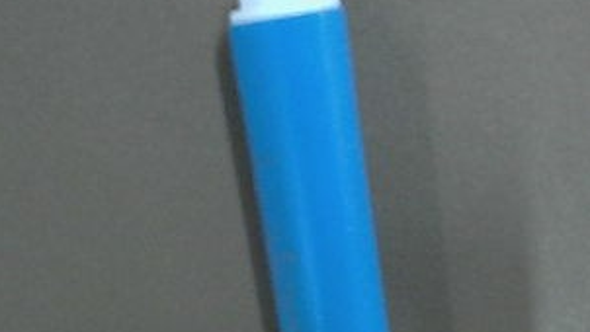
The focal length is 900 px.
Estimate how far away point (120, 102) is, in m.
0.131
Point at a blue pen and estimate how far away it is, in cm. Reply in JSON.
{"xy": [290, 34], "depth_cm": 11.8}
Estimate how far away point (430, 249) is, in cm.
13.9
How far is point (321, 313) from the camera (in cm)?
12.6
